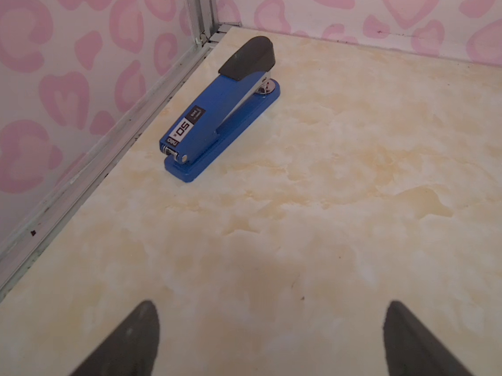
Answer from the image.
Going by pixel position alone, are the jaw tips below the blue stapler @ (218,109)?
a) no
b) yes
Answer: b) yes
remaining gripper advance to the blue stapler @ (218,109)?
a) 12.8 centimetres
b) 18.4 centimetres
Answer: b) 18.4 centimetres
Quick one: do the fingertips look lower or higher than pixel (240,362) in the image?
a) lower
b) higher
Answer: b) higher
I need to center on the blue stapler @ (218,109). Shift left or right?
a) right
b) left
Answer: b) left
